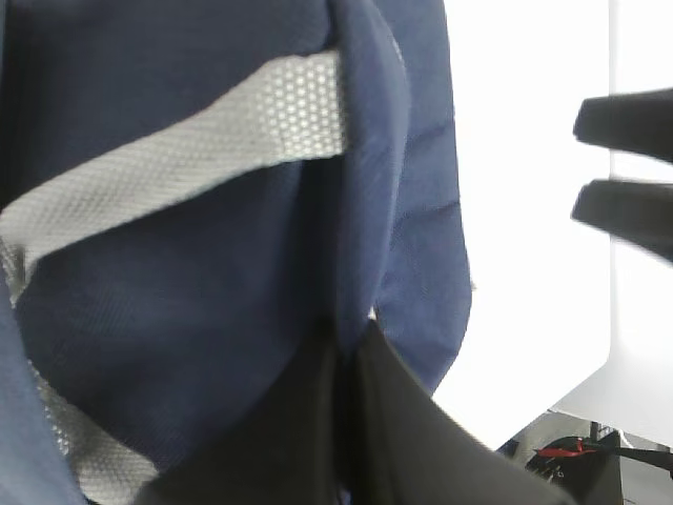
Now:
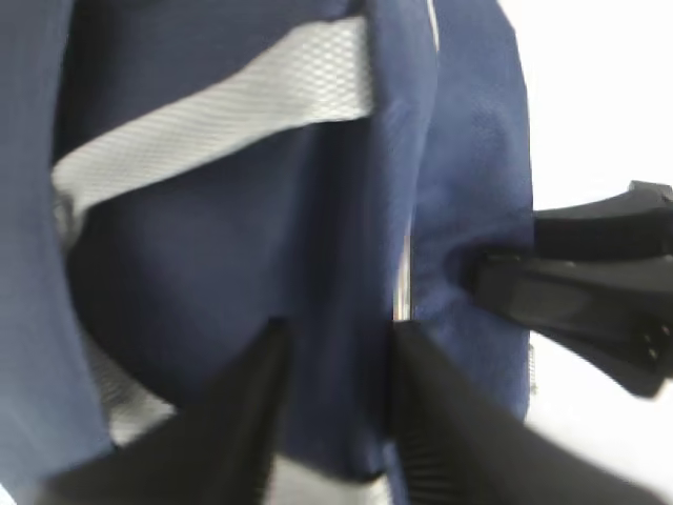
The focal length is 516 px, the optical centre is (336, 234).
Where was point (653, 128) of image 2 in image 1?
out of view
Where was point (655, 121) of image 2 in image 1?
out of view
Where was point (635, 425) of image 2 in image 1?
out of view
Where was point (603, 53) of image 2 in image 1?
out of view
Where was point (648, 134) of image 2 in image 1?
out of view
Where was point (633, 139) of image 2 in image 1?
out of view
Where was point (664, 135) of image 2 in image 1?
out of view
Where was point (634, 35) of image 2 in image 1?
out of view
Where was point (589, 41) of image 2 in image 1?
out of view
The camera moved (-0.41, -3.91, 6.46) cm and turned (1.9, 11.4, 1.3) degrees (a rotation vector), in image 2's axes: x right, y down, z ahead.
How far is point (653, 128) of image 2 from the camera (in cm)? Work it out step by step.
In image 1: out of view, so can't triangulate
Depth by eye ≈ 64.3 cm
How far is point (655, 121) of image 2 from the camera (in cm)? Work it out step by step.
In image 1: out of view, so can't triangulate
Depth by eye ≈ 64.0 cm
